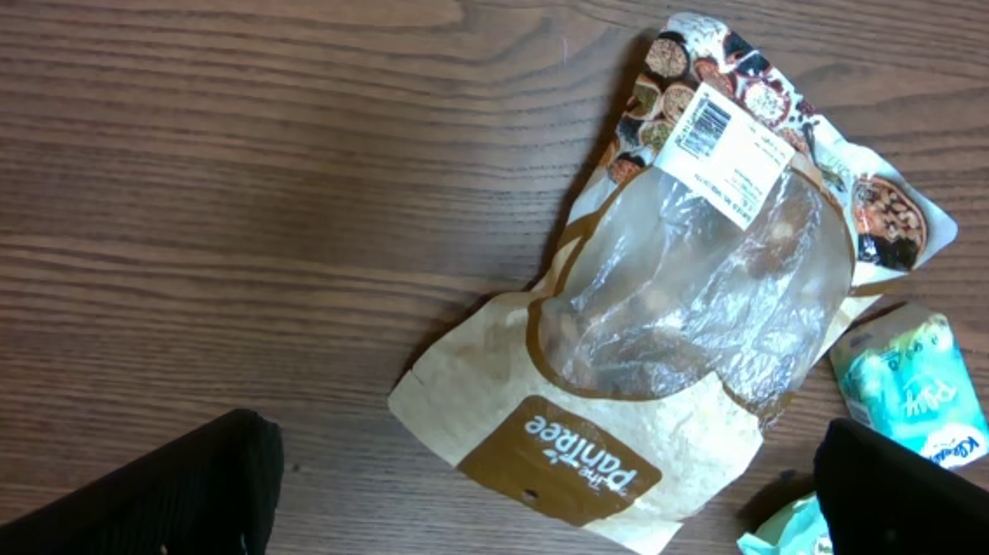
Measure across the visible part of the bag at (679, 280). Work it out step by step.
True size ≈ 21.2 cm
Edge pixels: (497, 490), (821, 117)
Size in pixels = √((821 - 497)² + (490 - 117)²) = 494 px
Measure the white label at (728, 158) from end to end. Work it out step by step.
True size ≈ 4.5 cm
Edge pixels: (678, 121), (771, 189)
Size in pixels = √((771 - 678)² + (189 - 121)²) = 115 px
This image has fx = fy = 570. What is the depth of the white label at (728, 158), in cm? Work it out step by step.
Depth = focal length · true size / size in pixels = 570 · 4.5 / 115 = 22.3 cm
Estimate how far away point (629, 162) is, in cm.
22.6
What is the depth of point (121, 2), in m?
0.238
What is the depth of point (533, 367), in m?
0.226
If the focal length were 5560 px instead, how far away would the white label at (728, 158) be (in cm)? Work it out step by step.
Depth = focal length · true size / size in pixels = 5560 · 4.5 / 115 = 217.6 cm
